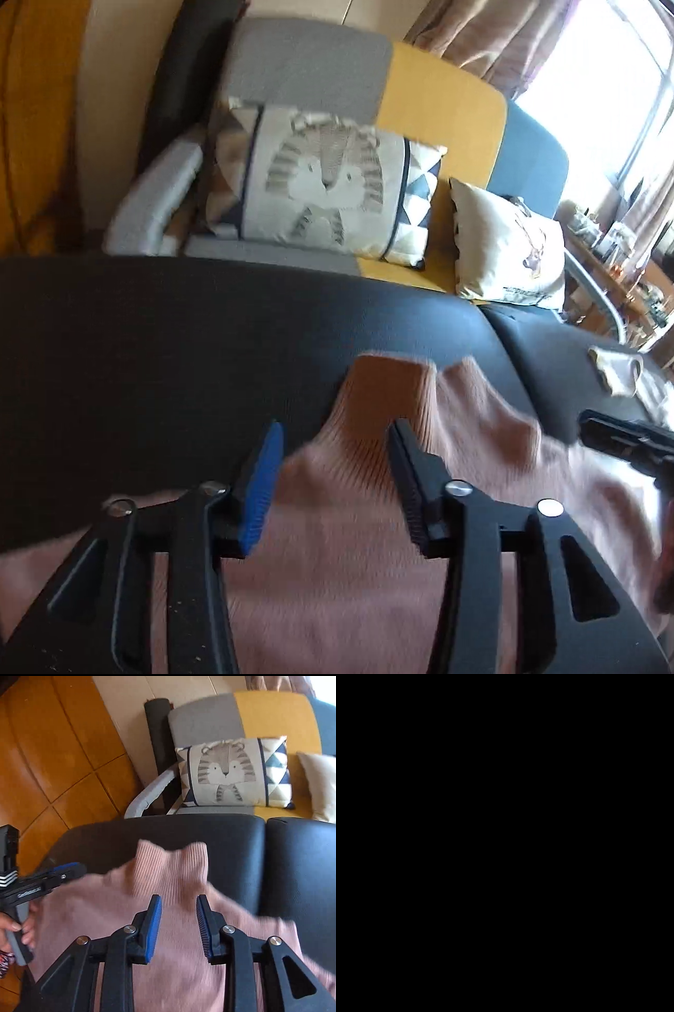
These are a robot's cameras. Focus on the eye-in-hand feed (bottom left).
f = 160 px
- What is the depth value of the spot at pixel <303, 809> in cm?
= 46.1
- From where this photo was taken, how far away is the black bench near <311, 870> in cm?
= 15.5
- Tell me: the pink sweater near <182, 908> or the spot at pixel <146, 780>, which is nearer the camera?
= pink sweater near <182, 908>
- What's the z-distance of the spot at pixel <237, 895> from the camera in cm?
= 18.4
